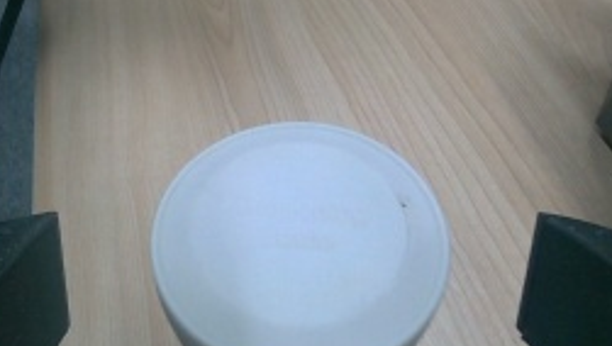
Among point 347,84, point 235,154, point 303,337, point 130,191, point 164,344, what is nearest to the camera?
point 303,337

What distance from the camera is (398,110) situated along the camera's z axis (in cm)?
40.7

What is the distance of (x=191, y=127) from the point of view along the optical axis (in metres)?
0.39

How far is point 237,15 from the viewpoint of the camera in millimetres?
484

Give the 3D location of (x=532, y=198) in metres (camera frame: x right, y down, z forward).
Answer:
(0.144, 0.017, 0.357)

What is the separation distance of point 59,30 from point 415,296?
43.4 centimetres

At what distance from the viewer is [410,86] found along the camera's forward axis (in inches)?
16.77

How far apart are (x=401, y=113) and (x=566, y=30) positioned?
0.18 meters

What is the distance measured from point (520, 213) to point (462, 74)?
5.38 inches

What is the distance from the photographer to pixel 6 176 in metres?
1.14

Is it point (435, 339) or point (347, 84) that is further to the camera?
point (347, 84)

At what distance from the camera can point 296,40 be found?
0.46 m

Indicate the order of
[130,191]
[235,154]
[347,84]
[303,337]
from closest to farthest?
[303,337]
[235,154]
[130,191]
[347,84]

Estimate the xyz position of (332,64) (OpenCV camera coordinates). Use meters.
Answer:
(0.020, -0.087, 0.442)

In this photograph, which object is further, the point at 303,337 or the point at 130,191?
the point at 130,191

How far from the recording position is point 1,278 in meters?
0.07

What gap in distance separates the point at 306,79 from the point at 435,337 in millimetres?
225

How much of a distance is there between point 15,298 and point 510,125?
1.256ft

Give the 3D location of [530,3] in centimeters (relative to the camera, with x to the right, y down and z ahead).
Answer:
(19.8, -15.0, 50.6)

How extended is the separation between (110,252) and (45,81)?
187 mm

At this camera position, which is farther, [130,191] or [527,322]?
[130,191]

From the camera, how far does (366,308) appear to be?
5.78 inches

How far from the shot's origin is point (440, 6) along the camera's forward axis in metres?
0.50
